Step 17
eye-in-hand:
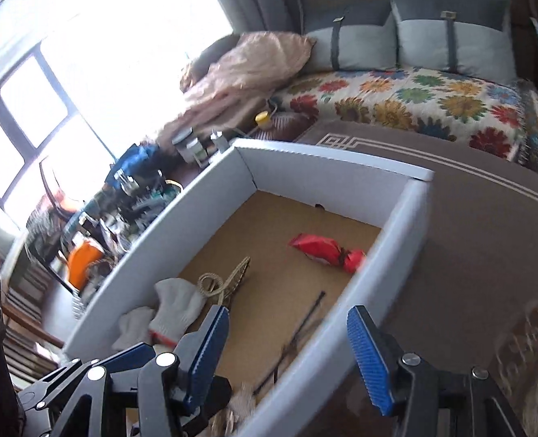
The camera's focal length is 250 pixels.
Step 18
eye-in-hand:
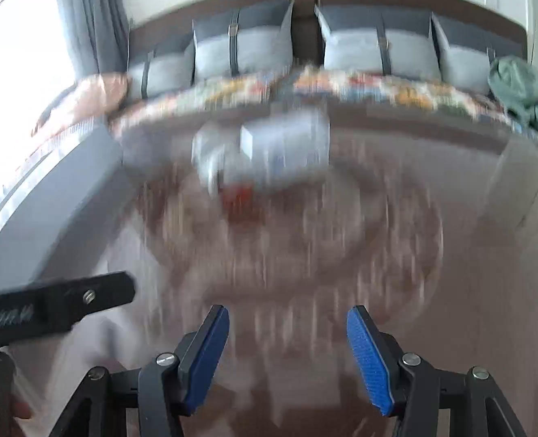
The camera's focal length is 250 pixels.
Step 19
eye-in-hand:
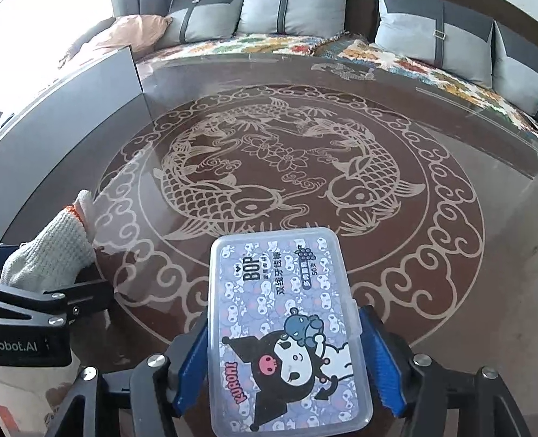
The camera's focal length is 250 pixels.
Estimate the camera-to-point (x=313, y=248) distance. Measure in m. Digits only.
0.11

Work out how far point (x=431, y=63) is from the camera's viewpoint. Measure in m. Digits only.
0.72

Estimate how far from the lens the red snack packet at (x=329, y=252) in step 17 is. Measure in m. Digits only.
0.28

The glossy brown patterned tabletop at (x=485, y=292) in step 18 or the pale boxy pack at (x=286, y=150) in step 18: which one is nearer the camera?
glossy brown patterned tabletop

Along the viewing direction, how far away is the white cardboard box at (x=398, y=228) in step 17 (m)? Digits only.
0.18

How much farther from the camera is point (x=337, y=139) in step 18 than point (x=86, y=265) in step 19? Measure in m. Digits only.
0.19

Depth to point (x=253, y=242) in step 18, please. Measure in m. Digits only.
0.21

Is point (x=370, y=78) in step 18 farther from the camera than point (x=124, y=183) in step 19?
yes

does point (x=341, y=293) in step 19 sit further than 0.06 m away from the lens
yes

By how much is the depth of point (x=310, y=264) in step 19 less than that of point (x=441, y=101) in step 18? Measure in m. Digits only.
0.55

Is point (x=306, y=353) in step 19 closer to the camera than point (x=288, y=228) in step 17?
yes

